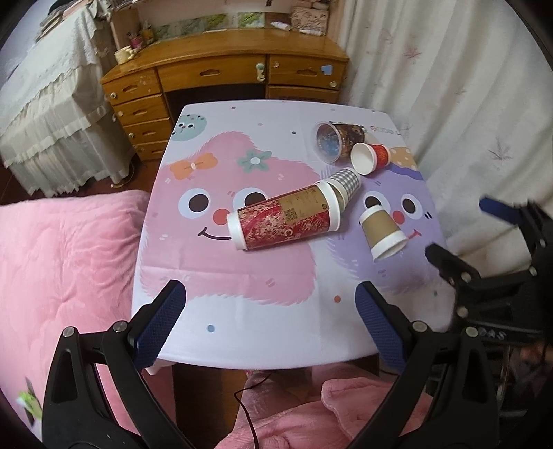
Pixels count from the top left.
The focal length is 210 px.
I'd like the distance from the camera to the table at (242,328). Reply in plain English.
I'd say 30 cm.
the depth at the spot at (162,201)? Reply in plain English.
Approximately 39 cm.
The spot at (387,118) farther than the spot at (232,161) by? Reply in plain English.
The spot at (387,118) is farther by 13 cm.
